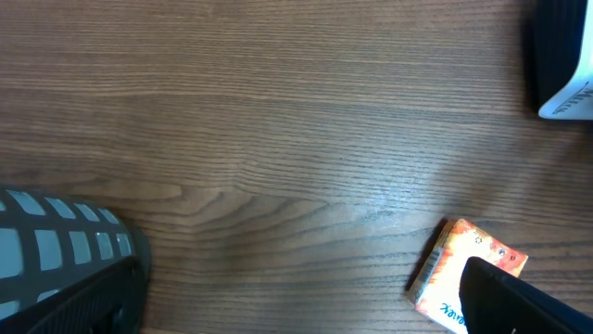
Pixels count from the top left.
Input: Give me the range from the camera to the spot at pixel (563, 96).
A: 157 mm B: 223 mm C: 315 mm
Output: B
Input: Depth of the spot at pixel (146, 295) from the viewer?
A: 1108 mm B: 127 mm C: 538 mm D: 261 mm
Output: D
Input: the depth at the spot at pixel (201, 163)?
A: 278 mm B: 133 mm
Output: A
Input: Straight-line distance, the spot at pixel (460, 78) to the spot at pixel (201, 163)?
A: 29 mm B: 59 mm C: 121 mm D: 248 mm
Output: D
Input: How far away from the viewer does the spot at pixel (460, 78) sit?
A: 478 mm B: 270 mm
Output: B
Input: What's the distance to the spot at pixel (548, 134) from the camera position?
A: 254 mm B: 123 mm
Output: A
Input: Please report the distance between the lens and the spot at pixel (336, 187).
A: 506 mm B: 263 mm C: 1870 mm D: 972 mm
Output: B
